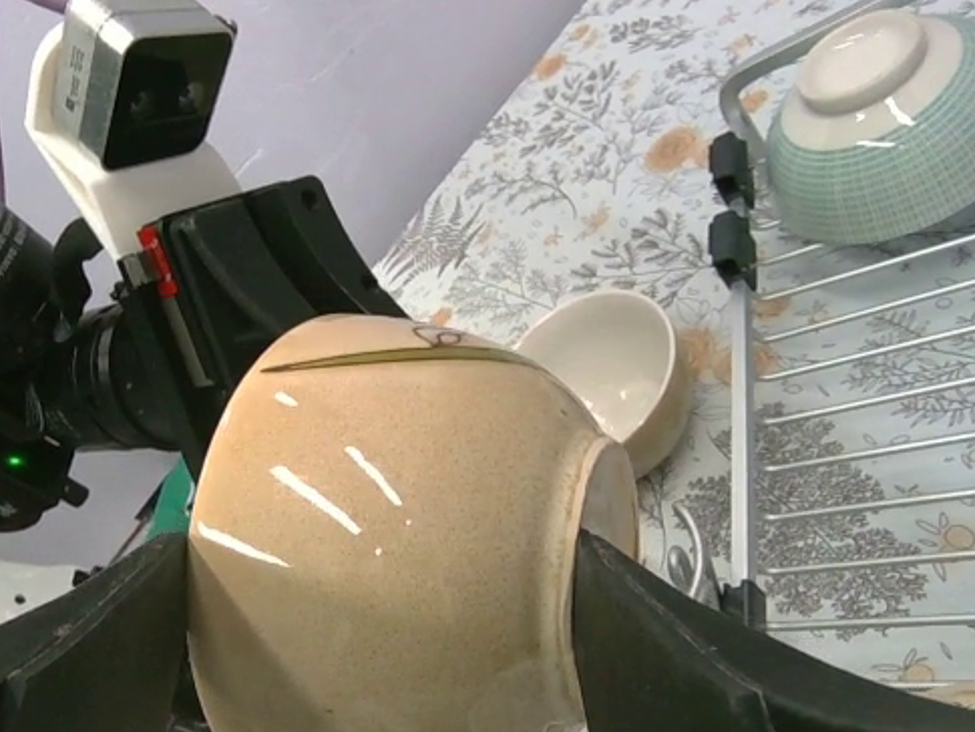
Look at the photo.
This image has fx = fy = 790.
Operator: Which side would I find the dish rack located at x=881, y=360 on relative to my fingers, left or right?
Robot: right
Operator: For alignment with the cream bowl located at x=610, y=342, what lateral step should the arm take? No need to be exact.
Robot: 13 cm right
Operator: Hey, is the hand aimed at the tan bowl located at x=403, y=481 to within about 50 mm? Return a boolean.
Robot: true
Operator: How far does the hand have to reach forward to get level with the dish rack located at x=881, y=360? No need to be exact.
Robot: roughly 19 cm
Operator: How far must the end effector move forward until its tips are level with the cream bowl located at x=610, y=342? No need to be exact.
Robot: roughly 26 cm
